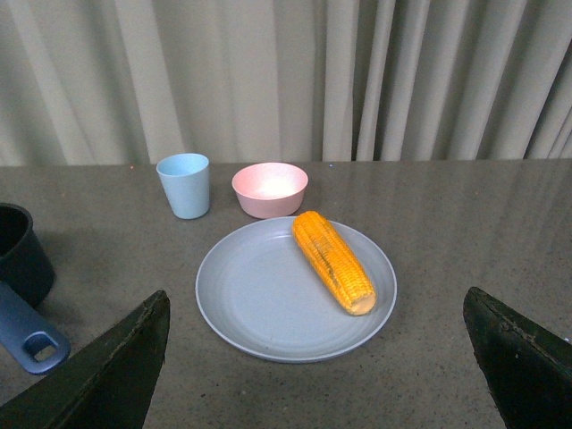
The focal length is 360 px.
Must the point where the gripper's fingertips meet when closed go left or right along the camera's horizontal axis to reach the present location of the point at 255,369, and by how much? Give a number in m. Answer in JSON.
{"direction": "left", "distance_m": 0.038}

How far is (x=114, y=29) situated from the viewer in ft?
1.975

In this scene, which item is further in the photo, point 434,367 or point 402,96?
point 402,96

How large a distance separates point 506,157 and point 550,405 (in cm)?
78.0

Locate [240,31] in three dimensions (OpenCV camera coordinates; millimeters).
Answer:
(-74, -306, 579)

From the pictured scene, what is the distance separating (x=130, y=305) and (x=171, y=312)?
52 millimetres

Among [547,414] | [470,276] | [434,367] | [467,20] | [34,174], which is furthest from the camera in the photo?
[34,174]

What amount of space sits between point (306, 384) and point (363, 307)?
0.321 feet

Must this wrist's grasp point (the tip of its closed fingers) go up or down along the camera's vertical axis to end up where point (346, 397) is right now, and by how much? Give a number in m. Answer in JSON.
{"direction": "down", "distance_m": 0.137}

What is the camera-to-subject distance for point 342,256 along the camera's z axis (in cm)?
39.9

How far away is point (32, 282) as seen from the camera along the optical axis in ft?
1.321

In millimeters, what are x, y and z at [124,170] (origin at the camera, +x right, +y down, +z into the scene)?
(-322, -97, 706)

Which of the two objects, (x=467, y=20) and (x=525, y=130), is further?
(x=525, y=130)

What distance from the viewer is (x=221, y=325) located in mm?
364

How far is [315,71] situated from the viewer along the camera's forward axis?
645mm

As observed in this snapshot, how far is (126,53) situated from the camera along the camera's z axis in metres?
0.600

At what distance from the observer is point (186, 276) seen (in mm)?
449

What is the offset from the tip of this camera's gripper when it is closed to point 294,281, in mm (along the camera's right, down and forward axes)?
(2, 53, 331)

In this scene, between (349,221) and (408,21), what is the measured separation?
0.341 m

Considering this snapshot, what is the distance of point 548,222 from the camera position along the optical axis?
53.9 cm

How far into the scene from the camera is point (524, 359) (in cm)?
7.7

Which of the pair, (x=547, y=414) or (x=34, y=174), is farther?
(x=34, y=174)

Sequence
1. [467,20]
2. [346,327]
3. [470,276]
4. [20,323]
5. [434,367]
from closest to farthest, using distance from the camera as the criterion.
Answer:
1. [20,323]
2. [434,367]
3. [346,327]
4. [470,276]
5. [467,20]

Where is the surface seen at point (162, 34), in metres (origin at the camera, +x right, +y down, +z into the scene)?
(-0.206, -0.306, 0.586)

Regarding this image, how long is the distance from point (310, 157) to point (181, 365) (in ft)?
1.671

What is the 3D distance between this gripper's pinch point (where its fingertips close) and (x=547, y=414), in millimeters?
56

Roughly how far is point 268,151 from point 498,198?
1.384 feet
